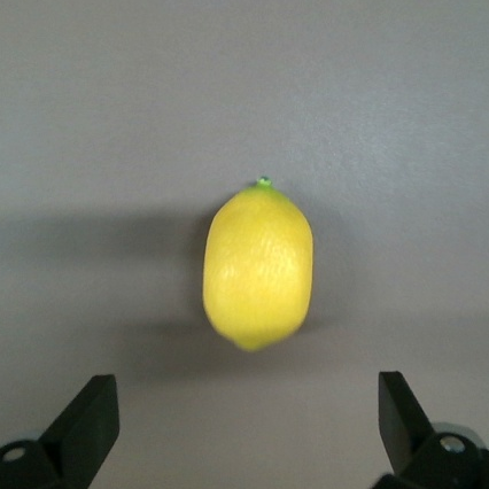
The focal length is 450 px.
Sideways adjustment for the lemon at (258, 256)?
right 0.2 cm
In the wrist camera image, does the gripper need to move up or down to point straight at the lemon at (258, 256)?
up
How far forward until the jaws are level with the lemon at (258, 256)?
about 5.5 cm
